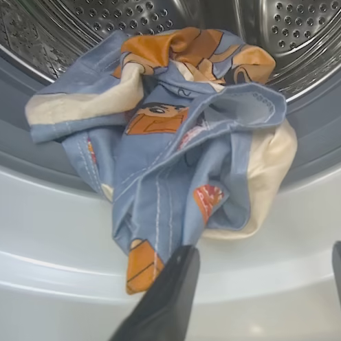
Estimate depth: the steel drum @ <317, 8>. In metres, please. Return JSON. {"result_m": 0.445}
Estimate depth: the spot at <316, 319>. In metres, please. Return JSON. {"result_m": 0.241}
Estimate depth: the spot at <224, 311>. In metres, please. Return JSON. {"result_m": 0.238}
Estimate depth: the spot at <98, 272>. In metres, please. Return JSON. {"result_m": 0.241}
